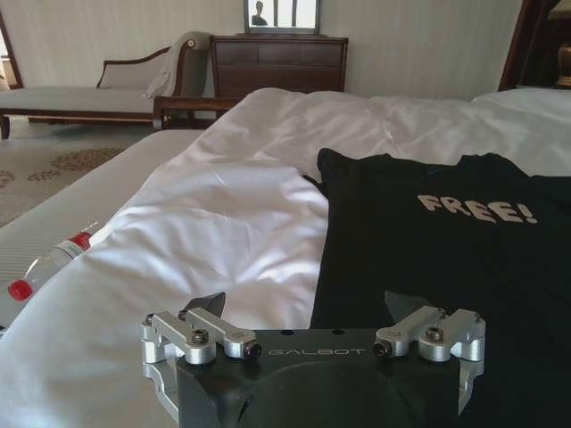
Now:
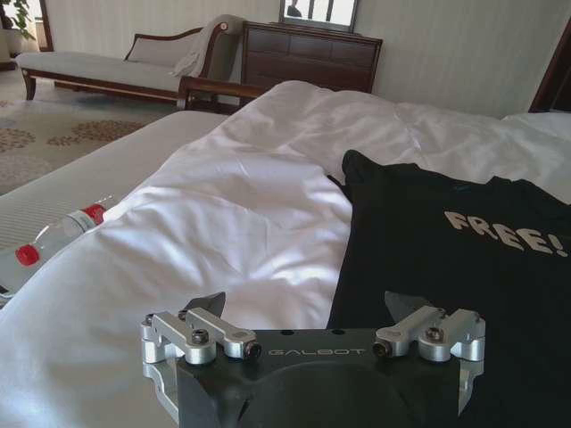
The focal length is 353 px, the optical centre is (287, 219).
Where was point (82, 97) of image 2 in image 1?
[58, 130]
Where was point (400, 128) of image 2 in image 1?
[372, 122]
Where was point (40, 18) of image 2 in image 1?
[6, 56]
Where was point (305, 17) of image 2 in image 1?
[271, 25]
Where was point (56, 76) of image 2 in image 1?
[29, 112]
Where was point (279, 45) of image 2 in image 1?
[248, 55]
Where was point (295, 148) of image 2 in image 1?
[270, 153]
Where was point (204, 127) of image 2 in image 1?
[182, 144]
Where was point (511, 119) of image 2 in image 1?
[480, 99]
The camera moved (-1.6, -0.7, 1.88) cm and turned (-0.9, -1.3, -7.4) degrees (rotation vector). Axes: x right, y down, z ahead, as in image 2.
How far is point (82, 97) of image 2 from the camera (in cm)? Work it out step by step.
Same point in image 1: (58, 130)
Lens distortion: small
Without the rotation = (58, 130) rotated by (0.9, 1.3, 7.4) degrees = (82, 97)
Parallax in x = 82 − 82 = 0 px, too small to triangulate
Estimated depth ≈ 345.8 cm
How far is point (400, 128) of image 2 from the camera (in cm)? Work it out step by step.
Same point in image 1: (372, 122)
Lens distortion: small
Without the rotation = (372, 122) rotated by (0.9, 1.3, 7.4) degrees = (393, 128)
Parallax in x = 393 − 400 = -7 px, too small to triangulate
Estimated depth ≈ 101.0 cm
